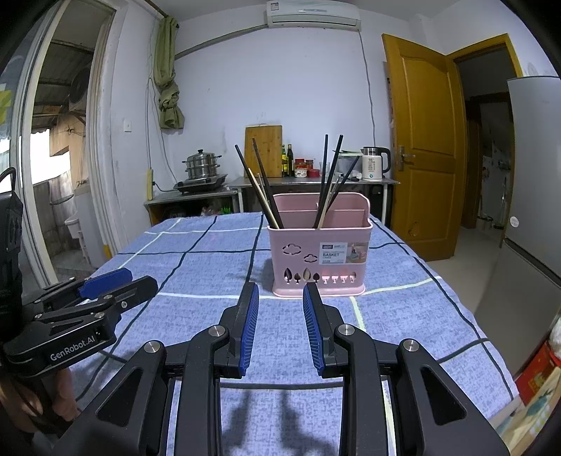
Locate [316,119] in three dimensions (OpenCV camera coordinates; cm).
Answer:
(30.9, -96.3, 158.0)

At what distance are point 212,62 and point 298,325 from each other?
6.890 feet

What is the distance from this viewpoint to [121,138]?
1.04 metres

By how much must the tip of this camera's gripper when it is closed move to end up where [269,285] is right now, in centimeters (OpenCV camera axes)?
(-1.7, 4.4, 22.3)

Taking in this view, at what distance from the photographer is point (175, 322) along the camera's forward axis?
26.7 centimetres

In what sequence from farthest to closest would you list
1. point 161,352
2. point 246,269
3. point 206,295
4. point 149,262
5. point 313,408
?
point 149,262 > point 246,269 > point 206,295 > point 313,408 > point 161,352

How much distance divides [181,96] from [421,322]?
7.069 ft

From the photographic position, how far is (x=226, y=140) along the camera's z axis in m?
1.67

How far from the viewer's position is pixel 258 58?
1.39m

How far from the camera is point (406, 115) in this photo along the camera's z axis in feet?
3.94

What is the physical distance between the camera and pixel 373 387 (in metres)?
0.05

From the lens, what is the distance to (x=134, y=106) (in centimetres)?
109.3

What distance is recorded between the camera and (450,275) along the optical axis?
4.499 feet

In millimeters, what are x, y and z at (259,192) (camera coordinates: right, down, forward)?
(-27, -60, 293)

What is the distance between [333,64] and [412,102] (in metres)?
0.75

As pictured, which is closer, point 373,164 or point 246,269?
point 246,269

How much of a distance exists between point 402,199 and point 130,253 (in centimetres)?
166.8

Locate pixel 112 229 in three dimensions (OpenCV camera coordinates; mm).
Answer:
(-1098, -44, 1117)

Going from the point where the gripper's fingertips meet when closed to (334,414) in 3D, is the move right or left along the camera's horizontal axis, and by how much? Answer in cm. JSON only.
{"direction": "right", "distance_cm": 4.8}

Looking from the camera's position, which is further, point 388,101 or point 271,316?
point 388,101

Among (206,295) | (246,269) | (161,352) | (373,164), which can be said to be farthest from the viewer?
(373,164)

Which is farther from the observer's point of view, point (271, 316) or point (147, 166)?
point (147, 166)

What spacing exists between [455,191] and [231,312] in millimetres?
2068

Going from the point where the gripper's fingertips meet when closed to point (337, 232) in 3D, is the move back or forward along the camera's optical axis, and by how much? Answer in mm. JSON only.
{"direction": "forward", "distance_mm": 147}

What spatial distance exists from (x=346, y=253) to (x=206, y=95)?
6.206 ft

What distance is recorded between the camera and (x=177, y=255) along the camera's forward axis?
46.7 centimetres

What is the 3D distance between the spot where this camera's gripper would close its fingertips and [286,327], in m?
0.15
